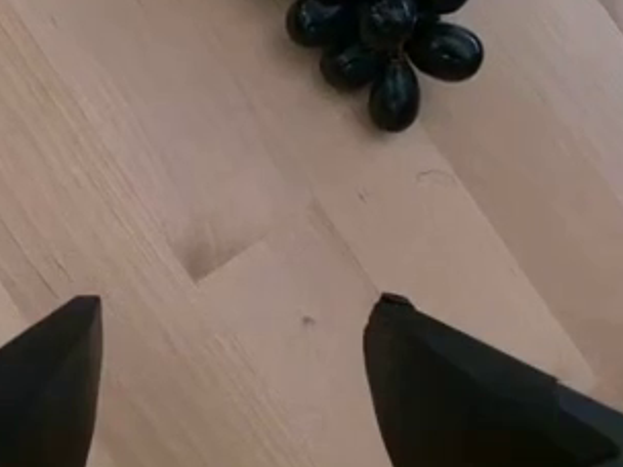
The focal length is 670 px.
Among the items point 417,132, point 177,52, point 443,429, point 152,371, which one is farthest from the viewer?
point 417,132

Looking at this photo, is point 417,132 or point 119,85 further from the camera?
point 417,132

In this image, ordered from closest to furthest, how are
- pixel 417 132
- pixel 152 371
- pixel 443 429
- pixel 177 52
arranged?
pixel 443 429, pixel 152 371, pixel 177 52, pixel 417 132

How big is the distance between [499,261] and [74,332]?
6.97 inches

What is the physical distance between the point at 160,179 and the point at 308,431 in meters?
0.087

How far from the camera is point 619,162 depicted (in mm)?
259

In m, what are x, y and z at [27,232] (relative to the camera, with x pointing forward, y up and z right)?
(0.181, 0.000, -0.082)

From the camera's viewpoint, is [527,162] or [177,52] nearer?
[177,52]

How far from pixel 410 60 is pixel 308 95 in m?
0.033

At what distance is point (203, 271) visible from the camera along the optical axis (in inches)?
7.80

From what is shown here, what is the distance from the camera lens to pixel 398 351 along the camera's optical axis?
9.7 cm

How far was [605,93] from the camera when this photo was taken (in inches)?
10.33

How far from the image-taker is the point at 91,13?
20.0 cm

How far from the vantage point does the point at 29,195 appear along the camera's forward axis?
18.3cm

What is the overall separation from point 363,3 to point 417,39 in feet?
0.070

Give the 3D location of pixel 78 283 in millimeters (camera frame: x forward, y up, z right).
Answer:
(184, -15, -68)

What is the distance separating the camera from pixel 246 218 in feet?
0.675

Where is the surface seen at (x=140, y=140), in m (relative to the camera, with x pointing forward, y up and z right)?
(0.198, 0.029, -0.053)

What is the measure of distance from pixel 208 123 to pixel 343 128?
0.046 metres

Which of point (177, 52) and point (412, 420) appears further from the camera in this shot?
point (177, 52)

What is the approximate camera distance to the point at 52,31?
0.194 metres

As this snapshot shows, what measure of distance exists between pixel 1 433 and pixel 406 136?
0.191 meters

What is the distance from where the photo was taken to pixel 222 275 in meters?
0.200
